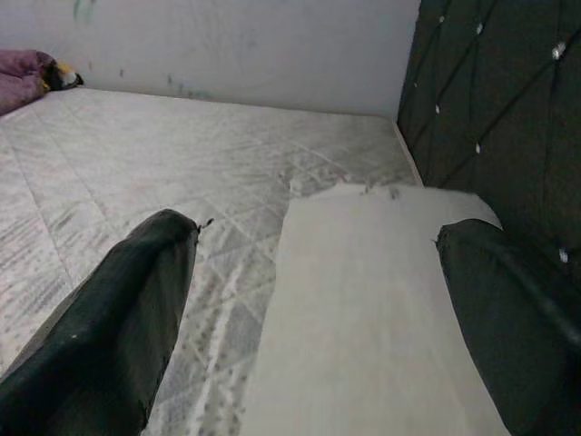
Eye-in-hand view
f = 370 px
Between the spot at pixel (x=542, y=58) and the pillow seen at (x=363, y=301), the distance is 39.0 cm.
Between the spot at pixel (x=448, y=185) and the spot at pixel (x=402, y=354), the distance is 50.0 cm.
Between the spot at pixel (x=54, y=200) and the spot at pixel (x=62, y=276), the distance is 24.1 cm.
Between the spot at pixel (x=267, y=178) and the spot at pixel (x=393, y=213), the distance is 43.0 cm.
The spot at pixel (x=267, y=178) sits 86.3 cm from the camera.
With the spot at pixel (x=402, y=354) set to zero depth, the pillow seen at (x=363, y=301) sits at 5.7 cm.
